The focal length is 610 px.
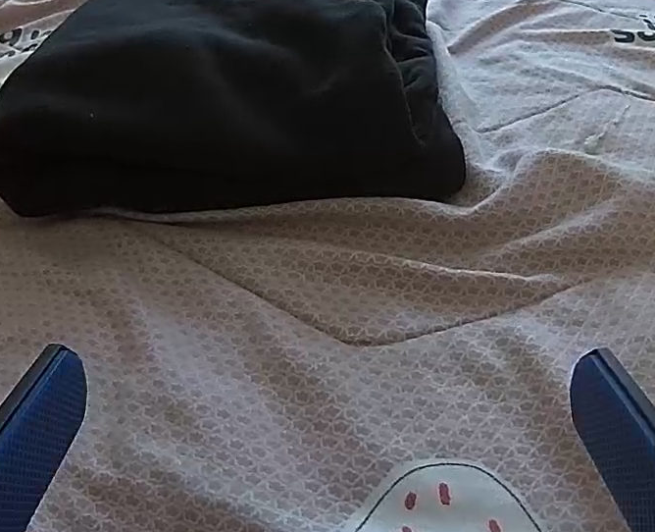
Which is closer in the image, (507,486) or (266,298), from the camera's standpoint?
(507,486)

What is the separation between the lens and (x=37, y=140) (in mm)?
215

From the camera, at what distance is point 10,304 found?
0.206 metres

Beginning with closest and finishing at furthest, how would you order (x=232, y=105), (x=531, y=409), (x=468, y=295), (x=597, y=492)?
(x=597, y=492), (x=531, y=409), (x=468, y=295), (x=232, y=105)

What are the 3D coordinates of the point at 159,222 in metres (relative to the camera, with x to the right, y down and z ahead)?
(-0.068, -0.017, 0.235)

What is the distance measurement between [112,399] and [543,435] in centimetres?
12.5

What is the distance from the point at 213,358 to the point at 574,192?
14.1 cm

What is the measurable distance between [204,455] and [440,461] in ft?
0.204

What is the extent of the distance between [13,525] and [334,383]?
4.15 inches

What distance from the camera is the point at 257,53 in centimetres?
23.2

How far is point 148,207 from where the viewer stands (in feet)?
0.777

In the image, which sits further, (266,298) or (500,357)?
(266,298)

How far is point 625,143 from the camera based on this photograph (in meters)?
0.251

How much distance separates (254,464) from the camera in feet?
0.501

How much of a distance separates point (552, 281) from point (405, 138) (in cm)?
7.3

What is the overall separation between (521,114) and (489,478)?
0.196 meters

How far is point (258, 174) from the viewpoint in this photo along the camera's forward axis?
8.67 inches

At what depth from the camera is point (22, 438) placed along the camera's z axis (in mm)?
86

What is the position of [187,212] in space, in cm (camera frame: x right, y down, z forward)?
(-5.6, -2.1, 23.6)

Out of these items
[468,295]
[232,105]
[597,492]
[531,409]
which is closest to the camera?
[597,492]

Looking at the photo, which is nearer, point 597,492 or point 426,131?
point 597,492

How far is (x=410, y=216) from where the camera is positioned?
8.44 inches

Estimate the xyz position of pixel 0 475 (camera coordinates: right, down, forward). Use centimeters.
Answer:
(-4.9, 3.3, 7.8)
